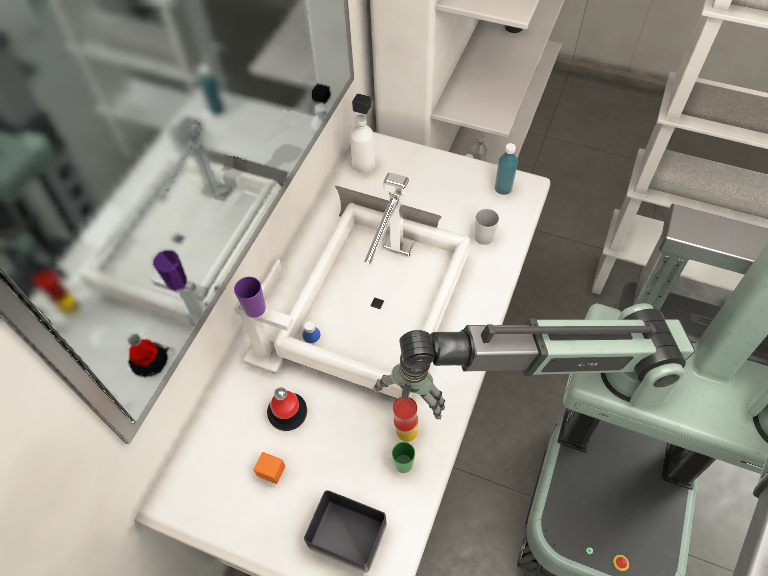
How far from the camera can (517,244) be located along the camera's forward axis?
77.69 inches

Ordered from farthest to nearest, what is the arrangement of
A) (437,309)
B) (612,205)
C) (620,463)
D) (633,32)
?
1. (633,32)
2. (612,205)
3. (620,463)
4. (437,309)

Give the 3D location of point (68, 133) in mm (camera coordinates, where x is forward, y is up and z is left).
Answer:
(995, 226, 462)

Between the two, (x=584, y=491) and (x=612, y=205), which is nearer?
(x=584, y=491)

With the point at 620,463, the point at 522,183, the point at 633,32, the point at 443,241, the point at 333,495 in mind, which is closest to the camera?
the point at 333,495

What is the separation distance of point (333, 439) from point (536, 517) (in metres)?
0.88

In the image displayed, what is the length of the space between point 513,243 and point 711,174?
0.86m

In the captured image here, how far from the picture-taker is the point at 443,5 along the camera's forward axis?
6.118 feet

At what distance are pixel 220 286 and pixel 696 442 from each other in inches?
45.06

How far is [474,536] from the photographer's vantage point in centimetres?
241.8

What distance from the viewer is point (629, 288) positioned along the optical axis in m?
1.71

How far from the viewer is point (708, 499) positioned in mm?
2465

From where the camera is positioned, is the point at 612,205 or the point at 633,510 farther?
the point at 612,205

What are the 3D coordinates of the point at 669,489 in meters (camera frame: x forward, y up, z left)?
(2.225, -0.661, -0.936)

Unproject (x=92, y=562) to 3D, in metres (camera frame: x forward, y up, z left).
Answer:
(1.461, -0.591, 0.627)

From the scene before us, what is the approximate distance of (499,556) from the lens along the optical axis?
237.9 cm

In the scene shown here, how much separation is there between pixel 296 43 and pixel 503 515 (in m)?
1.76

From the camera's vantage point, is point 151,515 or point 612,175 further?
point 612,175

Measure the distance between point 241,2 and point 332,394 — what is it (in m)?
0.94

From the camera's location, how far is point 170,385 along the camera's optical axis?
1553 millimetres

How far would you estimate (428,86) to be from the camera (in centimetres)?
210.3

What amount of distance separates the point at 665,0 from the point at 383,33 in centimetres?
198.8

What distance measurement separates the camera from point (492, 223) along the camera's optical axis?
196.7 cm
